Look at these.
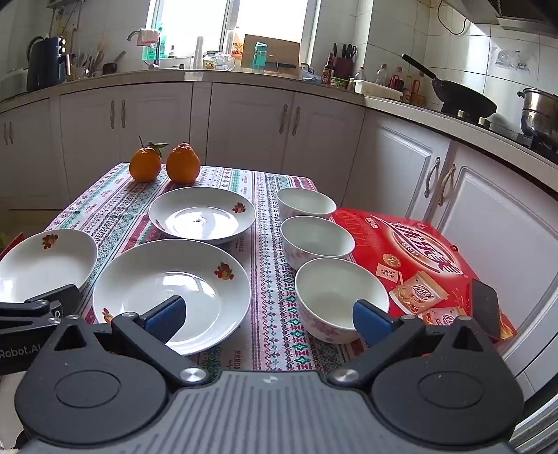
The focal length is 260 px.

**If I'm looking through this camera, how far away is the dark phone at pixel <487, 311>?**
~343 mm

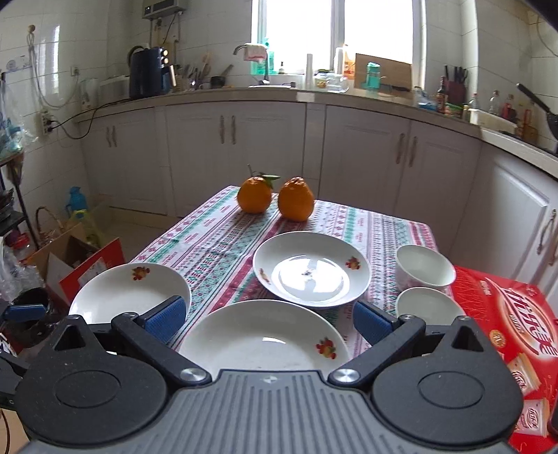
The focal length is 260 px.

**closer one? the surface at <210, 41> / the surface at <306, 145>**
the surface at <306, 145>

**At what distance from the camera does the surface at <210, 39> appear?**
~1325 mm

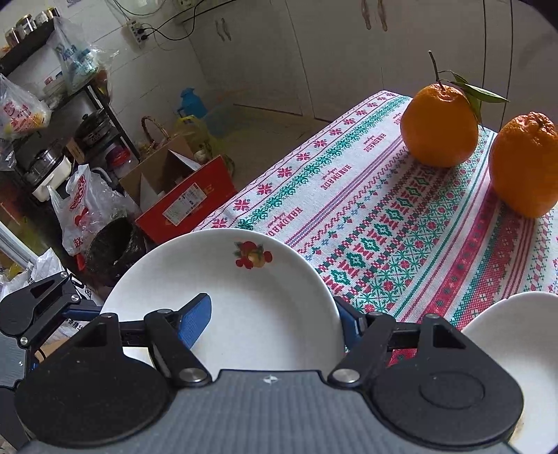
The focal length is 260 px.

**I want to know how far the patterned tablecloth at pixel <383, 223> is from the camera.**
~191 mm

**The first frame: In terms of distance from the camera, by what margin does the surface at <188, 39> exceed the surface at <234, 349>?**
~996 mm

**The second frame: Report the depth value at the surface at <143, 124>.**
~1251 mm

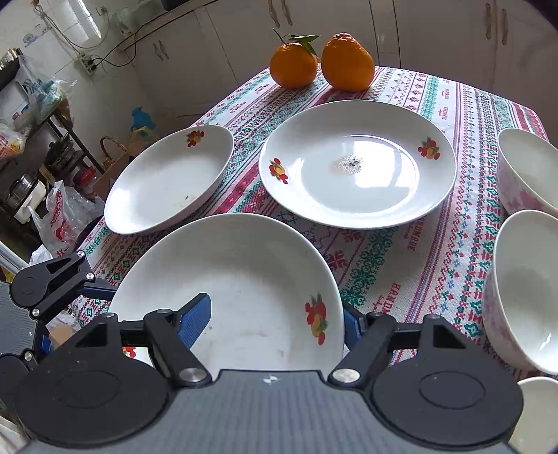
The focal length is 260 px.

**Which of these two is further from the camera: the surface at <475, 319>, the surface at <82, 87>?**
the surface at <82, 87>

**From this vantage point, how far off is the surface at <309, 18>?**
~729 mm

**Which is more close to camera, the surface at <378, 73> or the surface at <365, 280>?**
the surface at <365, 280>

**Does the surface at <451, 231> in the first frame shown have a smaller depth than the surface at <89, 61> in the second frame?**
yes

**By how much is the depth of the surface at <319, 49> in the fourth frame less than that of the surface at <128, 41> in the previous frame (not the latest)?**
155 mm

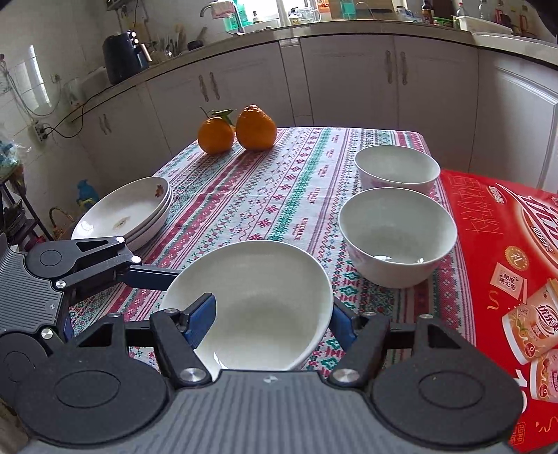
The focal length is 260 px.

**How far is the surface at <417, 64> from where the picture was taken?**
~722 mm

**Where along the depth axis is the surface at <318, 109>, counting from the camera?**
~1007 mm

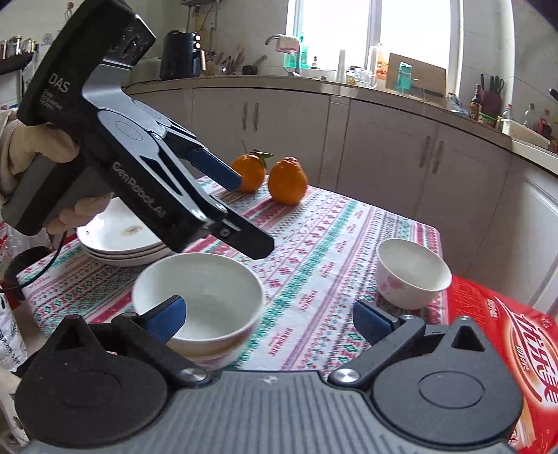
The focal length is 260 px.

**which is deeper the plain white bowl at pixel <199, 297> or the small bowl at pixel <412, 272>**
the small bowl

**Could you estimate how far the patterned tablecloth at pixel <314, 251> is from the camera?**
~391 mm

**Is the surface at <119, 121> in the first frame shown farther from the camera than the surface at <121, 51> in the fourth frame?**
no

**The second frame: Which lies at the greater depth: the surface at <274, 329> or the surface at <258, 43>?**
the surface at <258, 43>

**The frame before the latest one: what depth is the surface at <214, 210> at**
~365 mm

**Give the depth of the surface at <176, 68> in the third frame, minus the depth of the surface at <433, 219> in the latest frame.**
306 mm

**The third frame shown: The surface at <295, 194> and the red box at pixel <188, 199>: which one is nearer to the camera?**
the surface at <295, 194>

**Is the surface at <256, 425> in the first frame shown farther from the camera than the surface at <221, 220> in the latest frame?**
no

